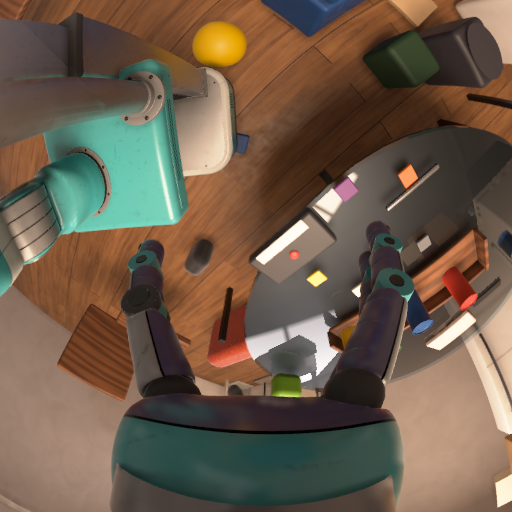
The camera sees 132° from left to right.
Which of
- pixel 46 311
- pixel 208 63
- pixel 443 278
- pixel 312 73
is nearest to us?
pixel 443 278

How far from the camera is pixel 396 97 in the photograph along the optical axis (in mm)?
804

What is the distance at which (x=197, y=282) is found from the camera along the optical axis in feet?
5.364

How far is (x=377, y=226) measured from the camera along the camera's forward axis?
101 millimetres

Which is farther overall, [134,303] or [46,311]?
[46,311]

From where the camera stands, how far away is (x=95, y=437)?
1759 millimetres

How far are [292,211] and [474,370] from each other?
282.5cm

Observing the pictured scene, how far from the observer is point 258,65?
78.7 centimetres

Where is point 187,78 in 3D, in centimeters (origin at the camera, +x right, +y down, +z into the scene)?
(-20.7, -53.7, 50.1)

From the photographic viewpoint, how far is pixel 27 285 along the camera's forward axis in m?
1.907

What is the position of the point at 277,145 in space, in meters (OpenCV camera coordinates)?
(0.110, -0.564, 1.039)

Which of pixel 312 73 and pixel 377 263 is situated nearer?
pixel 377 263

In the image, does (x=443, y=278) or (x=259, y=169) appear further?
(x=259, y=169)

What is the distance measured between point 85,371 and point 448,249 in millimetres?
1654

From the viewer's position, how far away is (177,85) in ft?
1.462

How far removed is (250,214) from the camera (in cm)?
128.6

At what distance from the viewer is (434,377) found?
1830 millimetres

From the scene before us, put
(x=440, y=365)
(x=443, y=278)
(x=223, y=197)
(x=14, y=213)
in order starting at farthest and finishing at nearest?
1. (x=440, y=365)
2. (x=223, y=197)
3. (x=443, y=278)
4. (x=14, y=213)

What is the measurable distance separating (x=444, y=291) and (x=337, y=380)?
2.520 feet

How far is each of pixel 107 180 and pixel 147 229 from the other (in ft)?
3.724

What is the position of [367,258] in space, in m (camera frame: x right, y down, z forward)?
(0.062, 0.001, 0.113)

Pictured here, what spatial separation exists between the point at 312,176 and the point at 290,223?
0.818 meters

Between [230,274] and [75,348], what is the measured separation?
1146 millimetres
